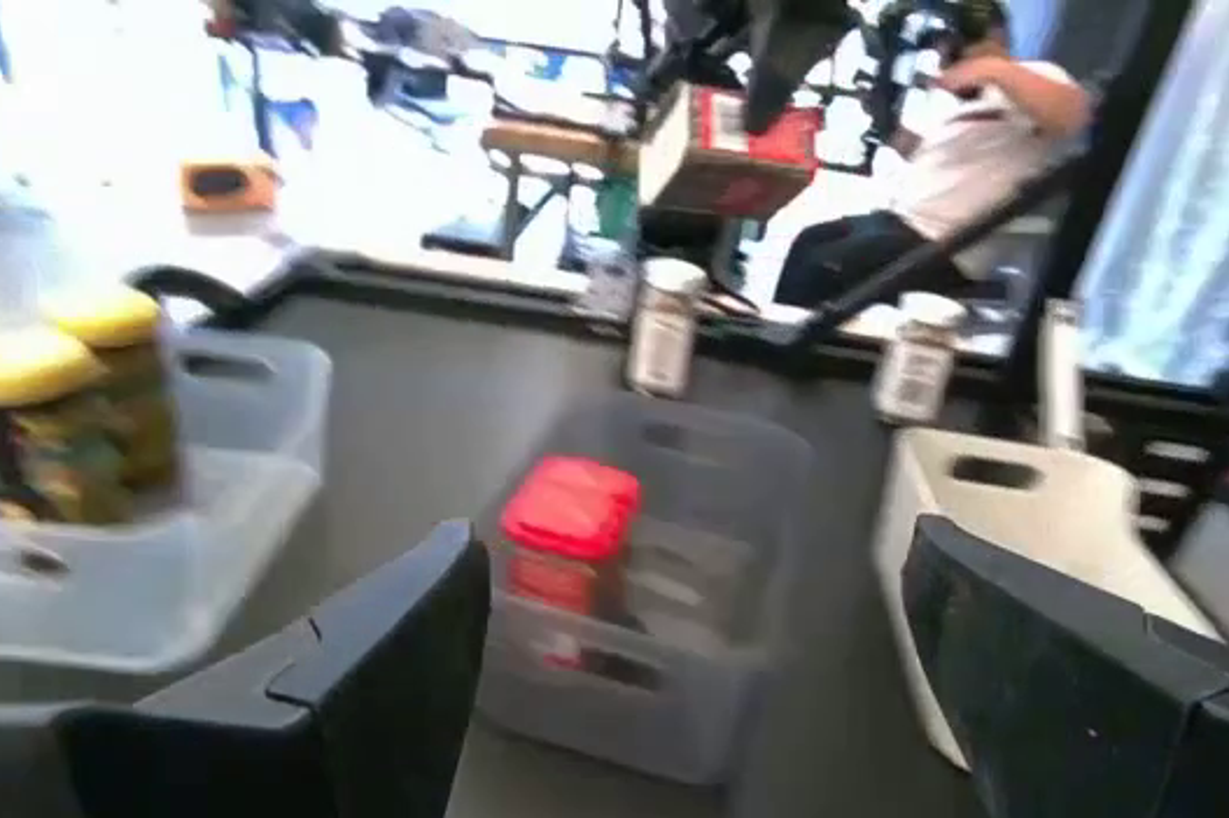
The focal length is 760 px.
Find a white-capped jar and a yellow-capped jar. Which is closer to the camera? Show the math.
White-capped jar: at (915, 369), depth ~ 62.9 cm
Yellow-capped jar: at (24, 376), depth ~ 31.8 cm
Comparison: 31.8 < 62.9
Closer: yellow-capped jar
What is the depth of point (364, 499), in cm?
46.2
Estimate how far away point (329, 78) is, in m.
3.536
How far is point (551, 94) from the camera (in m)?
2.084
